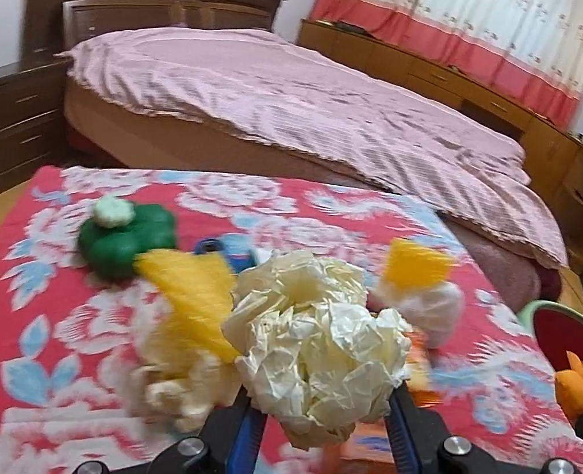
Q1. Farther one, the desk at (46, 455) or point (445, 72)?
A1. Point (445, 72)

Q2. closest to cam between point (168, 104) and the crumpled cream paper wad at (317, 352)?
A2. The crumpled cream paper wad at (317, 352)

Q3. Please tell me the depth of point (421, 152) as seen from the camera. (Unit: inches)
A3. 34.3 inches

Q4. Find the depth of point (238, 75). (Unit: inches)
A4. 51.2 inches

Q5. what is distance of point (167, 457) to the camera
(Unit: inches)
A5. 2.6 inches

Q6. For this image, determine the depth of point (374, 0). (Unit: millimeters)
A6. 2774 millimeters

